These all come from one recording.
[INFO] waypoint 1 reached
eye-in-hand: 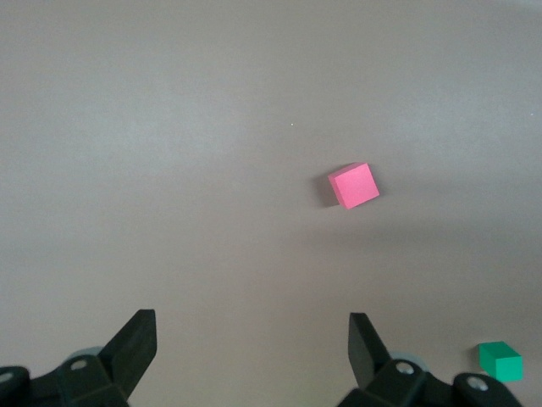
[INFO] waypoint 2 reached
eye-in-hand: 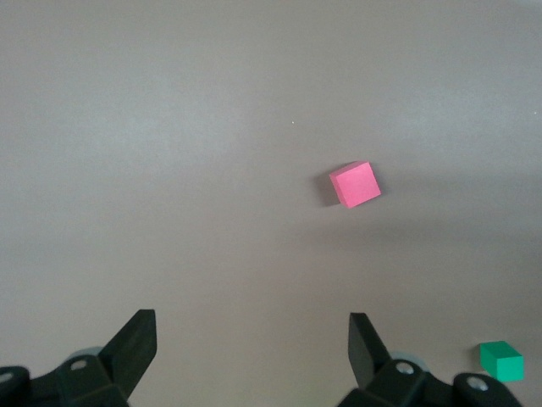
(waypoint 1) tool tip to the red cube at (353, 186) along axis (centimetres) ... 39.1
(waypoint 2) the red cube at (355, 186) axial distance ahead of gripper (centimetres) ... 38.6
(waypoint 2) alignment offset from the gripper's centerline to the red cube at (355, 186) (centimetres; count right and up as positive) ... 14.5, 6.3
